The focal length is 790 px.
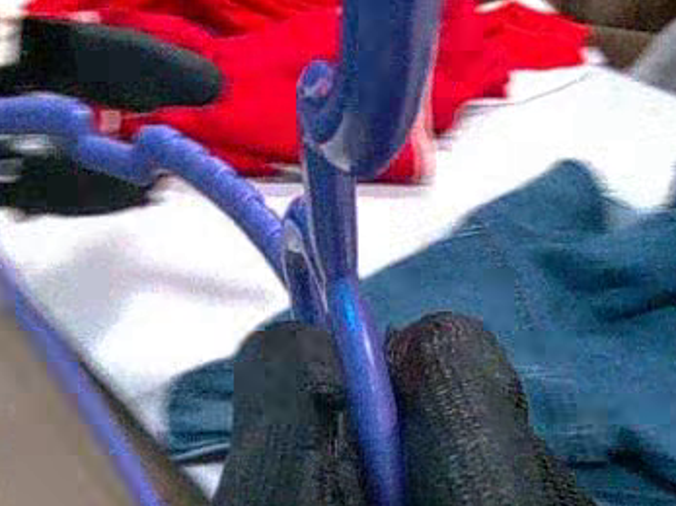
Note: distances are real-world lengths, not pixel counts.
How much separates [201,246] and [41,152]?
0.193m

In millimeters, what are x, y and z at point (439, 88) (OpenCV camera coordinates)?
(77, -125, 607)

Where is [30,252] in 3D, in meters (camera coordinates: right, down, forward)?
(-0.158, 0.000, 0.401)

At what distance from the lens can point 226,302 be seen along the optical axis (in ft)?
1.322

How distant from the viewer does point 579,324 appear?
39.8 cm

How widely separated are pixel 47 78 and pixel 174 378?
13.2cm

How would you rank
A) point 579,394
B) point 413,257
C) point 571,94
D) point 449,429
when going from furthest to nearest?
point 571,94 > point 413,257 > point 579,394 > point 449,429

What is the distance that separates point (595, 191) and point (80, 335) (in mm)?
318

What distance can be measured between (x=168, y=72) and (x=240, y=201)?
0.157m

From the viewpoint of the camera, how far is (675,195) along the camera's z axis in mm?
443

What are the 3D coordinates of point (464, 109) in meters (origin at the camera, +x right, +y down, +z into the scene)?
(0.105, -0.118, 0.660)

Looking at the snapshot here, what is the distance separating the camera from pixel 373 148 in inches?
2.66

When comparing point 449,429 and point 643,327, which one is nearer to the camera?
point 449,429

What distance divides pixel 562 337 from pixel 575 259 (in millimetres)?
46

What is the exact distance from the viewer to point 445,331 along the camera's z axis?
0.082 meters

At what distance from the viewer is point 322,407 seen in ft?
0.241

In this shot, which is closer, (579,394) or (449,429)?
(449,429)

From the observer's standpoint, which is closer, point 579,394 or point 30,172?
point 30,172

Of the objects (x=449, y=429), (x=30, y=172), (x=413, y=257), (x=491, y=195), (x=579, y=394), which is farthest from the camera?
(x=491, y=195)

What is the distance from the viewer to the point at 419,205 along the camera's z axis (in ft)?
1.712

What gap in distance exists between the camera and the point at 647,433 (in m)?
0.313

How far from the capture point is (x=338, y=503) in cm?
6.4
